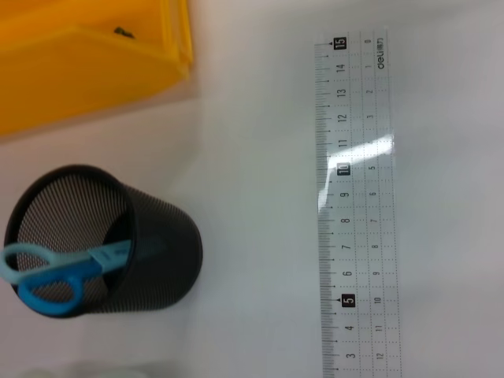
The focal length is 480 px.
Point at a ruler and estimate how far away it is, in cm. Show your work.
Location: (357, 252)
Edge pixels: (318, 206), (394, 203)
Span in the image = √((394 − 318)² + (206 − 203)²) = 76 px
Actual span ≈ 4.9 cm
Distance = focal length × actual span ÷ span in the image = 480 × 4.9 ÷ 76 = 30.9 cm
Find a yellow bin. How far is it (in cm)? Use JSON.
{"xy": [77, 57], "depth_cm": 29.9}
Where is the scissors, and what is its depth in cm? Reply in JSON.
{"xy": [72, 268], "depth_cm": 27.2}
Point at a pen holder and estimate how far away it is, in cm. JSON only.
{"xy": [77, 209], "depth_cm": 30.8}
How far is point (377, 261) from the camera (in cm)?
31.0
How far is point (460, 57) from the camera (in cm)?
32.6
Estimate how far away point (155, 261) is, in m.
0.273
